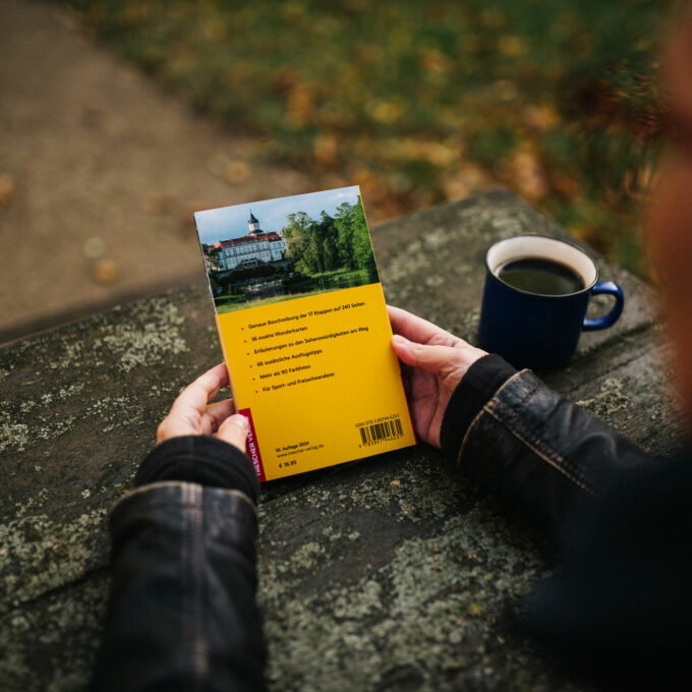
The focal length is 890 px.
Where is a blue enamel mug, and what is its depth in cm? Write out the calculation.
Pixel: (540, 311)
Endpoints: (486, 349), (591, 260)
Size in pixels = sqrt((591 - 486)^2 + (349 - 260)^2) = 138 px
Actual size ≈ 10.1 cm
Depth = focal length * actual size / size in pixels = 890 * 10.1 / 138 = 65.1 cm
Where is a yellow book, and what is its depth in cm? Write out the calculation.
Pixel: (304, 331)
Endpoints: (272, 200), (339, 463)
Size in pixels = sqrt((339 - 272)^2 + (463 - 200)^2) = 271 px
Actual size ≈ 18.4 cm
Depth = focal length * actual size / size in pixels = 890 * 18.4 / 271 = 60.4 cm
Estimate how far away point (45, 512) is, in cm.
57.7
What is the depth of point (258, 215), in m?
0.60
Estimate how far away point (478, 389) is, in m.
0.58
